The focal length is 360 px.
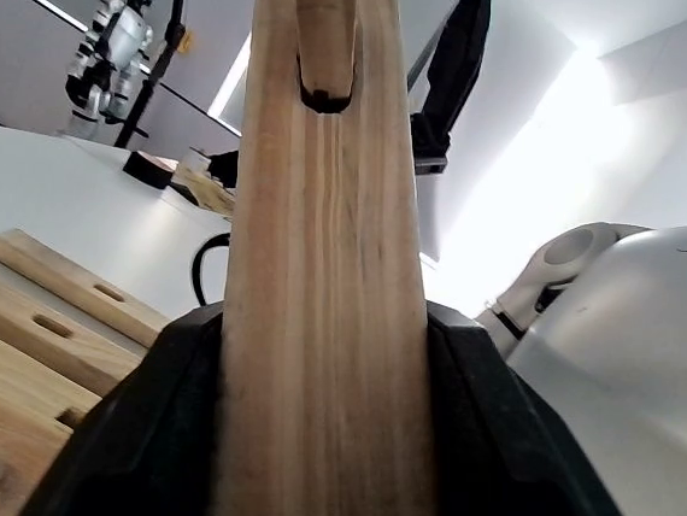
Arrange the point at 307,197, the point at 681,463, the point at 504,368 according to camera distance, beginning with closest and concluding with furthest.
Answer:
the point at 504,368 → the point at 307,197 → the point at 681,463

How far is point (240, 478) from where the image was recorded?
63 millimetres

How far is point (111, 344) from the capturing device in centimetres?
28.9

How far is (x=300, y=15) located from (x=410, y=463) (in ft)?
0.30

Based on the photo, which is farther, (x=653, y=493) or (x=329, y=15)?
(x=653, y=493)

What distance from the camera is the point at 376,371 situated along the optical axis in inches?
2.80

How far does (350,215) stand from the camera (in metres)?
0.08

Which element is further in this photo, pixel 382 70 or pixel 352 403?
pixel 382 70

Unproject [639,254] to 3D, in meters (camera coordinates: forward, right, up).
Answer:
(0.214, 0.169, 0.001)

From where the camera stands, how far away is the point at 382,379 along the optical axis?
0.07 m

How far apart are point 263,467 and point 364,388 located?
0.02 meters

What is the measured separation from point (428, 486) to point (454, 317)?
3.4 cm

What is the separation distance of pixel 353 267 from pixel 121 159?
3.254 feet

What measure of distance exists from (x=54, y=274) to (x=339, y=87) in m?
0.36

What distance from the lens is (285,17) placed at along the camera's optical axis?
95 millimetres

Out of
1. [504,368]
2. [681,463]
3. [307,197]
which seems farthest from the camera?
[681,463]

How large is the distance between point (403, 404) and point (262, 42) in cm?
9.1

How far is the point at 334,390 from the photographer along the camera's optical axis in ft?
0.23

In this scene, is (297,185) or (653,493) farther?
(653,493)

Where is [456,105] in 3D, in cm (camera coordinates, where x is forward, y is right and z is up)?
(18.6, 5.5, 7.5)

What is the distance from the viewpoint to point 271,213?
82 mm

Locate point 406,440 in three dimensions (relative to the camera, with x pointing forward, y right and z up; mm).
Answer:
(67, 12, -34)

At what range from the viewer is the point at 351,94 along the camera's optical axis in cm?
9.3
